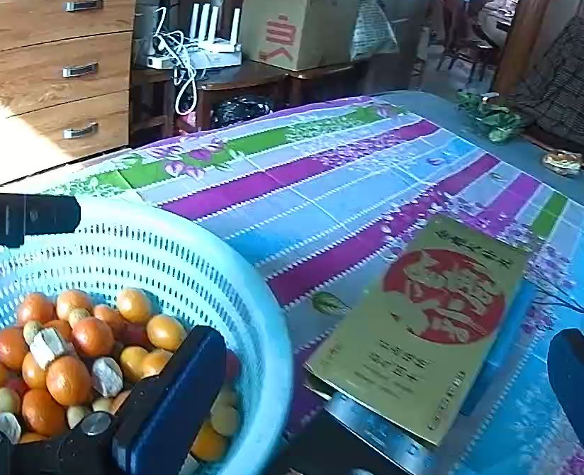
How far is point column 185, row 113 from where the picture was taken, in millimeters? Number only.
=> 1382
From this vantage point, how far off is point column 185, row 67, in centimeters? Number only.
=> 132.8
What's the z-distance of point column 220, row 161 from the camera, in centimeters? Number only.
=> 73.9
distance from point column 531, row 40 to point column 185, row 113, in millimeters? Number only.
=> 1613
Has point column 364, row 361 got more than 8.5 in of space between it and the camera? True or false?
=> True.
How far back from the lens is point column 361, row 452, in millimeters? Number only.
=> 274
